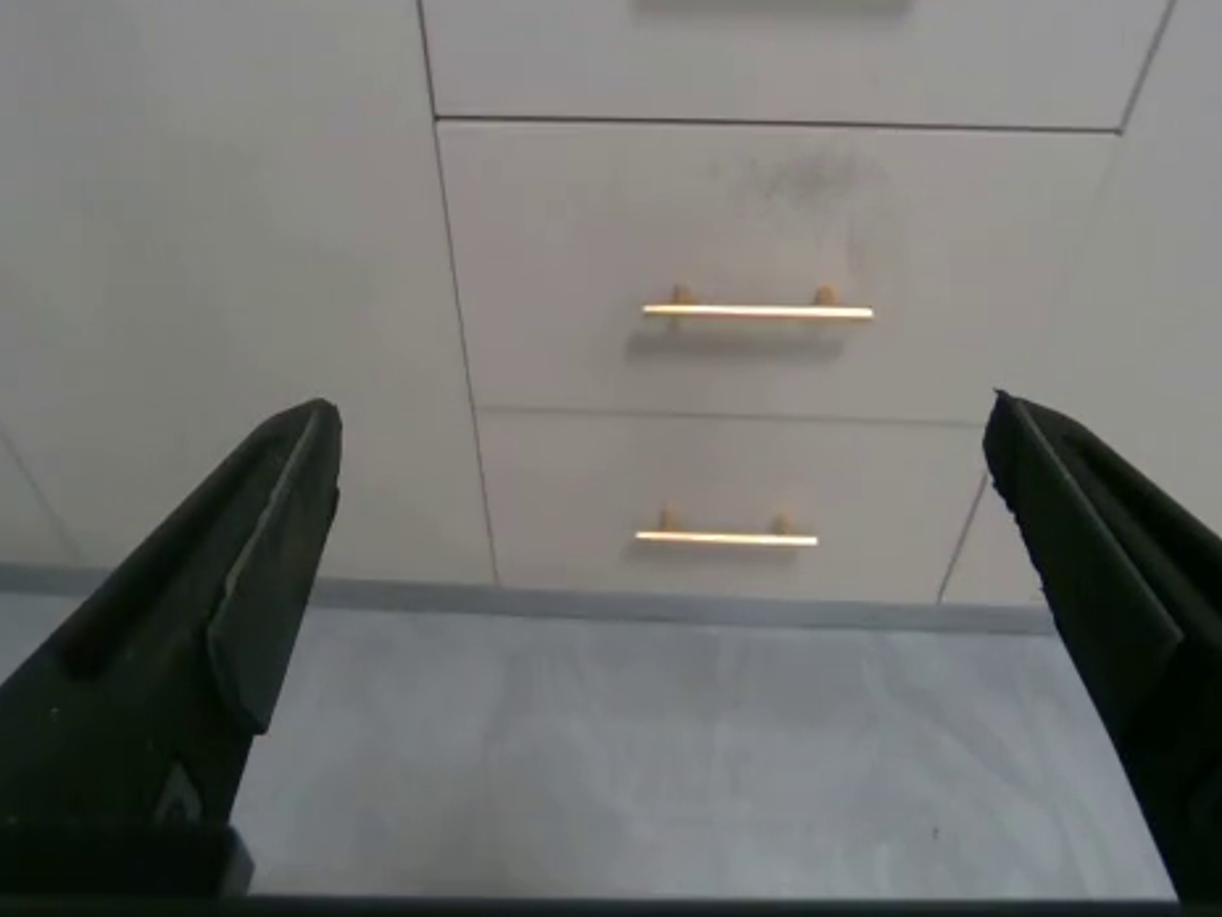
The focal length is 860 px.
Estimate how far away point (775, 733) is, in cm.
80.1
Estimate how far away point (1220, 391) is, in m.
0.685
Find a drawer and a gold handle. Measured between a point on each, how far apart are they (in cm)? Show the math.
Drawer: at (804, 46), depth ≈ 51.0 cm
Gold handle: at (828, 309), depth ≈ 63.2 cm
Gap across the image ≈ 14.6 cm
Depth gap = 63.2 - 51.0 = 12.2 cm
Straight-line distance = sqrt(gap across the image^2 + depth gap^2) = sqrt(14.6^2 + 12.2^2) = 19.0 cm
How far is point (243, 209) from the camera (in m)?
0.589
